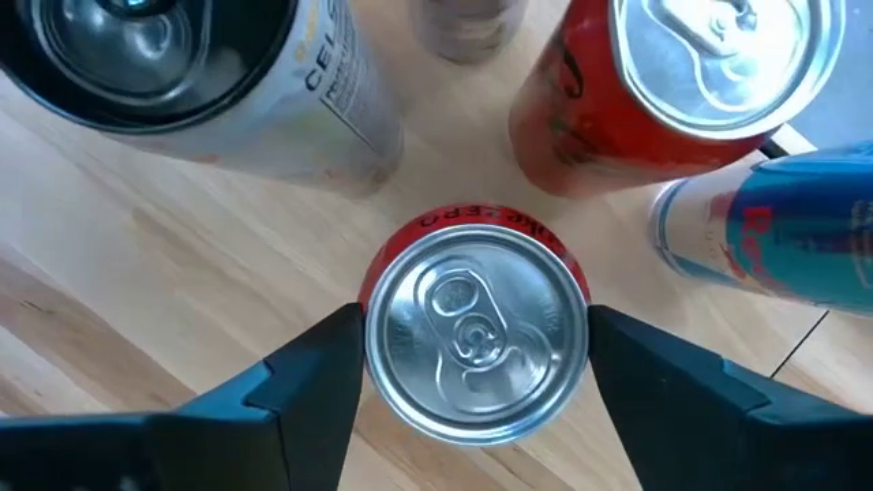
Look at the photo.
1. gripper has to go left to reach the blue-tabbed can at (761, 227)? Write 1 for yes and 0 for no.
0
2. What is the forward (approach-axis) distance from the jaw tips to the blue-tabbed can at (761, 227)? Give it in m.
0.045 metres
